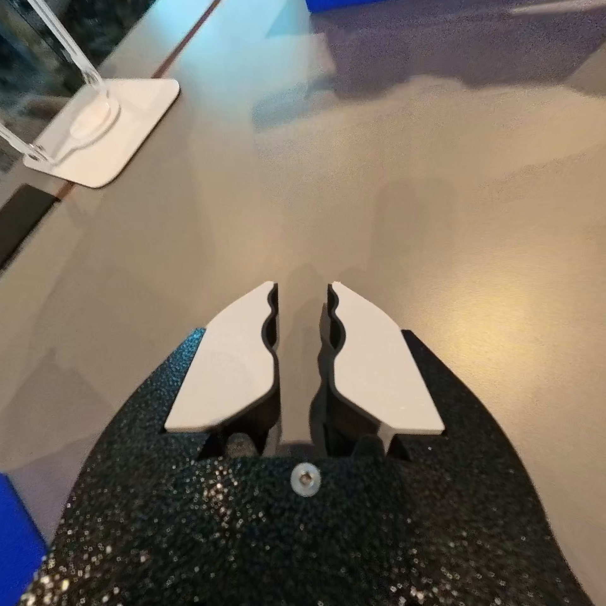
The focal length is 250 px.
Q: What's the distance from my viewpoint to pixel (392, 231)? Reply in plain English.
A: About 6.6 in.
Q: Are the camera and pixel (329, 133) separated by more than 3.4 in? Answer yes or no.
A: Yes
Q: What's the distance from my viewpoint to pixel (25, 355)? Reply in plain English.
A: I'd say 8.8 in.
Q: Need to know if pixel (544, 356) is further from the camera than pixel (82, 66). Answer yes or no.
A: No
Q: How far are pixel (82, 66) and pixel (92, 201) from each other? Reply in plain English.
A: The distance is about 8.5 in.
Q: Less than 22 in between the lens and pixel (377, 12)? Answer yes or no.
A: Yes
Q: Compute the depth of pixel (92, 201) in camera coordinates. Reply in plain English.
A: Around 11.0 in.
